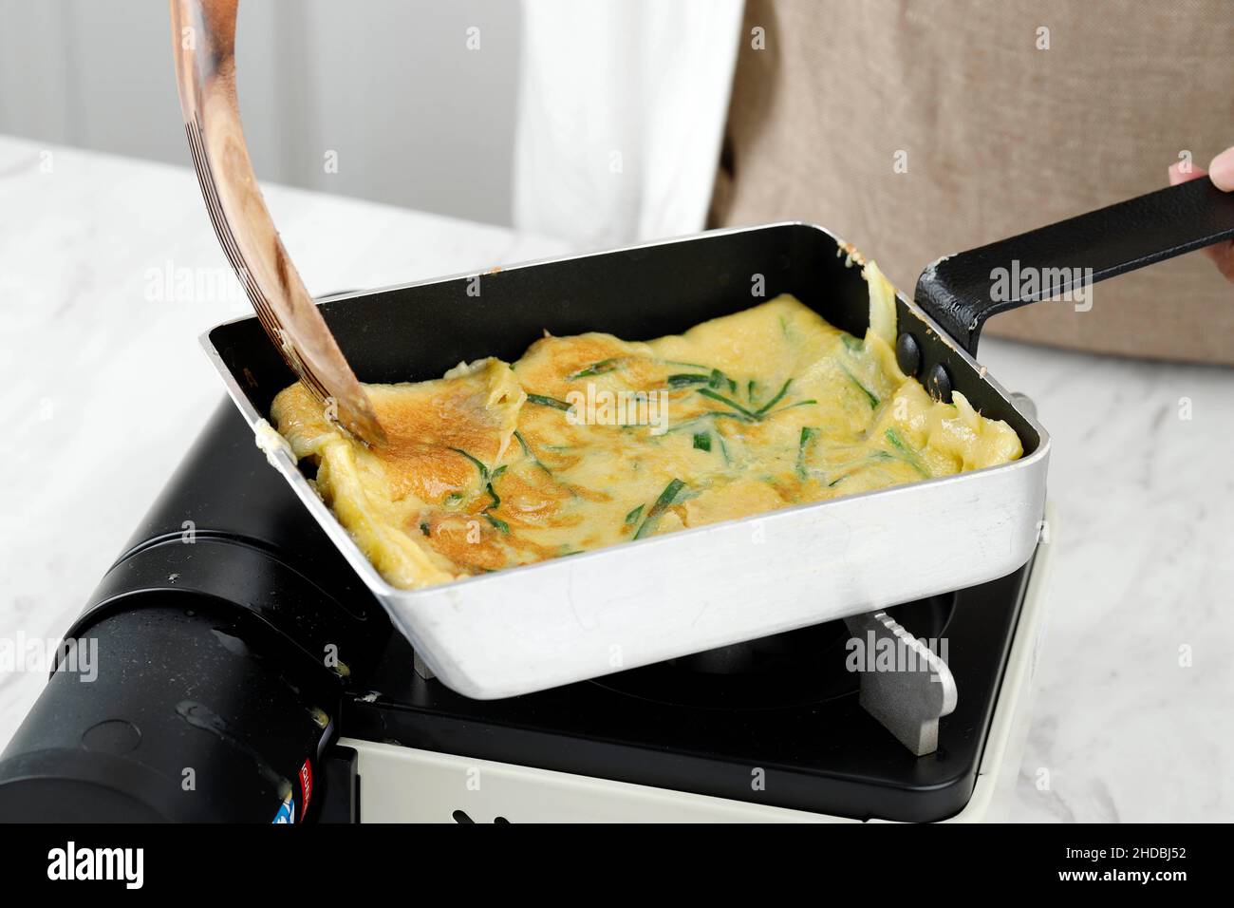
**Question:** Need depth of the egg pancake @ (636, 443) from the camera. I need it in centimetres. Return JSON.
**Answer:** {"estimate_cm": 50.3}

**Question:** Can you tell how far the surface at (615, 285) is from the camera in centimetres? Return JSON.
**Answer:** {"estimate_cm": 53.1}

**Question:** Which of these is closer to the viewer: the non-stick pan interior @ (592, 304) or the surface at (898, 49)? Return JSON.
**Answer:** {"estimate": "non-stick pan interior @ (592, 304)"}

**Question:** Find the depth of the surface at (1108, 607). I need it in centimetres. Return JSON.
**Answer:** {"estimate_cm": 58.9}

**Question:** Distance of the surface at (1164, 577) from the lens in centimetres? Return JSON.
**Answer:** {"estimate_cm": 59.8}

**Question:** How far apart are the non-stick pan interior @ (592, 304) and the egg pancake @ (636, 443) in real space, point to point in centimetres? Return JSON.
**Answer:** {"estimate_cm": 4.5}

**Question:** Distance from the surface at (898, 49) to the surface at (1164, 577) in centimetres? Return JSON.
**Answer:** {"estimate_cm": 19.0}

